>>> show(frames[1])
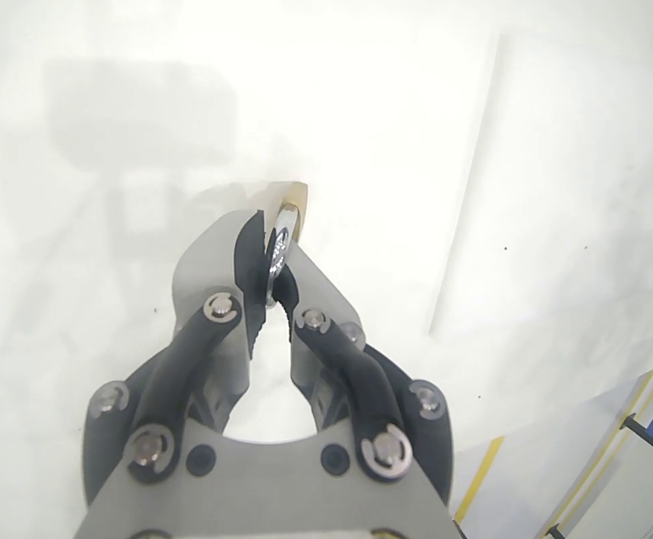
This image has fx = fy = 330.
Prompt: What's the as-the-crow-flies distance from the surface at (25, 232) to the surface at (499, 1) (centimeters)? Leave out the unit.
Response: 25

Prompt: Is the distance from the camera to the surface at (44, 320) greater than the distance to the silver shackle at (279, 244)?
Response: Yes.

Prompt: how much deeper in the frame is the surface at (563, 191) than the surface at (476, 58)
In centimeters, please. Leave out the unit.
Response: 7

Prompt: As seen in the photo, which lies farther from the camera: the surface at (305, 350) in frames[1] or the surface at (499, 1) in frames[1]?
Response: surface at (499, 1) in frames[1]

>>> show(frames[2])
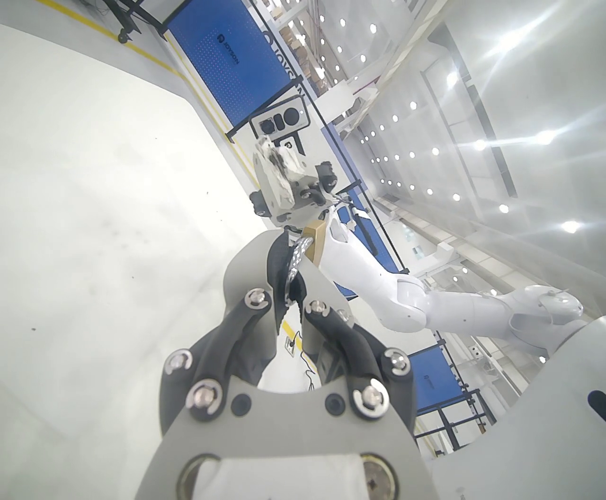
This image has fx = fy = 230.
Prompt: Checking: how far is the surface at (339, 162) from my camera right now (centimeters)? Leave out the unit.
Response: 288

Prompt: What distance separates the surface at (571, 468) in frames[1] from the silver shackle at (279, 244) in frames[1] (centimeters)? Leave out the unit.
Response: 389

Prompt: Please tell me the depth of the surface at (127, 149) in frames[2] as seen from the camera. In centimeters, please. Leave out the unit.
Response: 32

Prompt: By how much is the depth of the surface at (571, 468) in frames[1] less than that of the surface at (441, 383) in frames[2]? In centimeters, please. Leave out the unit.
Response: 76

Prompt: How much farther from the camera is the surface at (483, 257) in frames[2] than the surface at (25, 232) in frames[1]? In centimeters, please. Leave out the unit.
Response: 513

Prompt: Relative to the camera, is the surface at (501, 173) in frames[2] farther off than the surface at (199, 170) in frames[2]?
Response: Yes.

